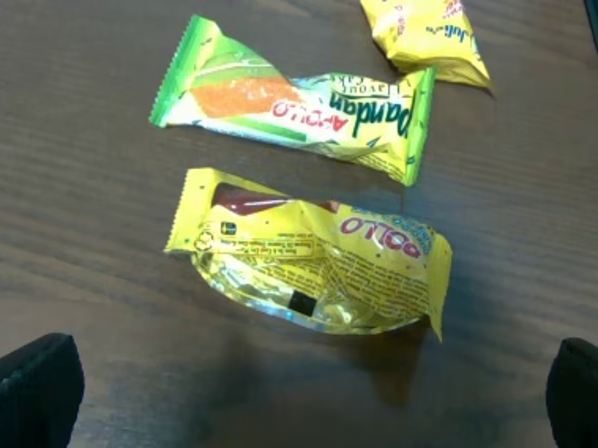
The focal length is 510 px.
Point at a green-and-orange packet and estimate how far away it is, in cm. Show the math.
Pixel: (347, 117)
Edge pixels: (171, 67), (426, 128)
Span in pixels = sqrt((426 - 171)^2 + (128 - 67)^2) = 262 px
True span ≈ 11.9 cm
Distance from the camera = focal length * true span / span in pixels = 510 * 11.9 / 262 = 23.2 cm
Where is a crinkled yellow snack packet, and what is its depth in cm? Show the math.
Pixel: (336, 267)
Edge pixels: (173, 226), (445, 294)
Span in pixels = sqrt((445 - 173)^2 + (294 - 226)^2) = 280 px
True span ≈ 10.3 cm
Distance from the camera = focal length * true span / span in pixels = 510 * 10.3 / 280 = 18.8 cm
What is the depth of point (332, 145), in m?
0.225
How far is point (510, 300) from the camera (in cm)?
21.0
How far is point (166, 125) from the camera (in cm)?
23.9
